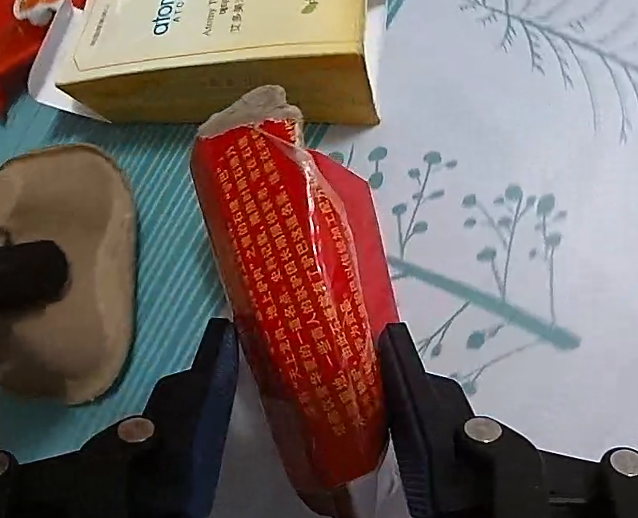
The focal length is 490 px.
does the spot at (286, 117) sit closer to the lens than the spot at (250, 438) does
yes
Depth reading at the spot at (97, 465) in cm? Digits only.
6.8
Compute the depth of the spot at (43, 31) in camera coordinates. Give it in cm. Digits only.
19.2
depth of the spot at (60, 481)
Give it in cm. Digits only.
6.9
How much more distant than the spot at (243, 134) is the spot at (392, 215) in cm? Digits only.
4.9
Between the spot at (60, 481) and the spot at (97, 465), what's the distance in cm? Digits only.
1.0
